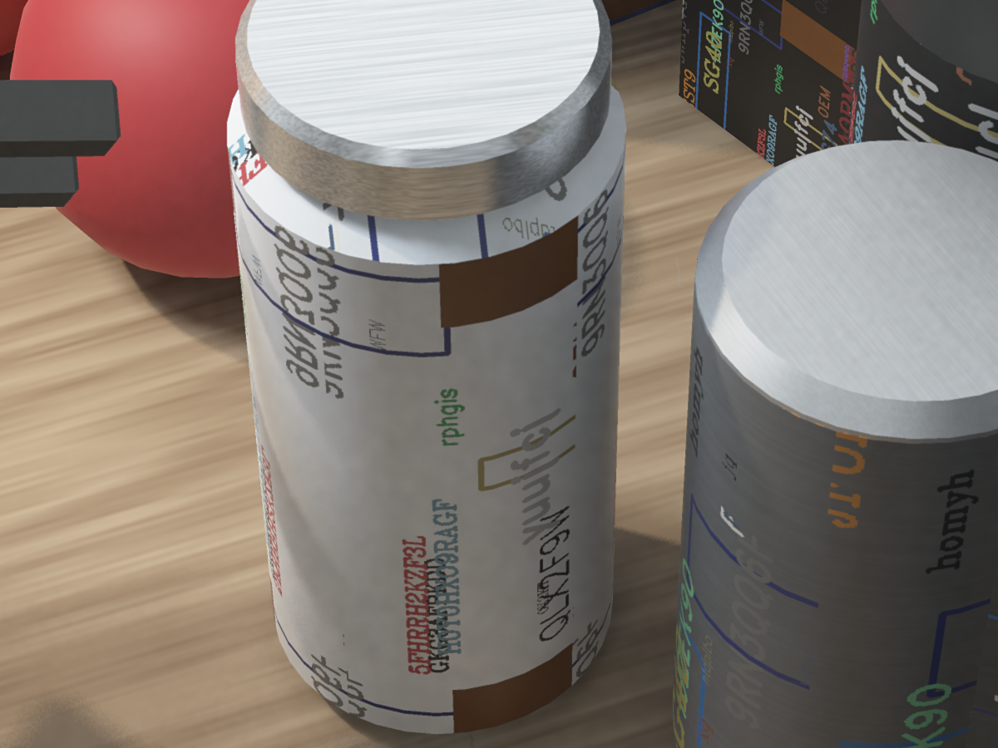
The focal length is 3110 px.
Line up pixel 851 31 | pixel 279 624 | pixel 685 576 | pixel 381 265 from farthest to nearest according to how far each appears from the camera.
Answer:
pixel 851 31 > pixel 279 624 > pixel 685 576 > pixel 381 265

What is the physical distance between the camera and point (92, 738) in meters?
0.576

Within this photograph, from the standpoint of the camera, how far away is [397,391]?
1.647 feet

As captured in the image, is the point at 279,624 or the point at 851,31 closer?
the point at 279,624

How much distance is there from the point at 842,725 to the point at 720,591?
0.101 feet

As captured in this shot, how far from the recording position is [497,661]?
1.823 ft

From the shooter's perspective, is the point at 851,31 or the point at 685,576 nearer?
the point at 685,576

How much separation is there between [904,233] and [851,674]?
7.4 centimetres

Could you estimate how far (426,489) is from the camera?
51.9cm

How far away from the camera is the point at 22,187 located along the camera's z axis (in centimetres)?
51.6

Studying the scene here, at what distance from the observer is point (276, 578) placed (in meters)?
0.567

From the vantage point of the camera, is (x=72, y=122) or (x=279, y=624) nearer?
(x=72, y=122)

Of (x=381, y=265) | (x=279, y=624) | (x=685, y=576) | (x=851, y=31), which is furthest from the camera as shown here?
(x=851, y=31)

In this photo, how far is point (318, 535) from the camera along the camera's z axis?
0.539 m

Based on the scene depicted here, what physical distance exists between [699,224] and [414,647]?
0.154 metres

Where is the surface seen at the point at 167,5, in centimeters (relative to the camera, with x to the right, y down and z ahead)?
(-6.5, -7.2, 60.7)

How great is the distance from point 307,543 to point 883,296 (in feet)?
0.391

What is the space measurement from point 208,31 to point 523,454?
133 mm

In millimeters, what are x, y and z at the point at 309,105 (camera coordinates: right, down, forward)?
(-29, -41, 476)

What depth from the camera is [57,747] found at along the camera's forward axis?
1.885 ft

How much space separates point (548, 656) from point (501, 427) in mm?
67

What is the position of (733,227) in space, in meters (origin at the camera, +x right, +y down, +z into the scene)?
(0.037, -0.023, 0.492)

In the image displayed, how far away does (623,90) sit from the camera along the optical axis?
2.291 feet
